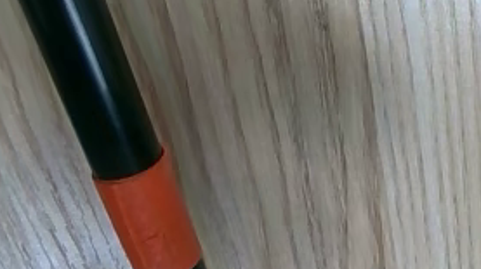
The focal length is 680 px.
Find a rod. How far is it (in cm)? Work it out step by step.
Position in the image: (89, 118)
Opposite edges: (85, 154), (153, 127)
Size in pixels = sqrt((153 - 85)**2 + (154 - 127)**2) = 73 px
Physical size ~ 1.1 cm
Depth = focal length * physical size / size in pixels = 680 * 1.1 / 73 = 10.2 cm
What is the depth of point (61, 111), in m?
0.13
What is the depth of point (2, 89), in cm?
12.2
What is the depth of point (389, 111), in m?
0.15
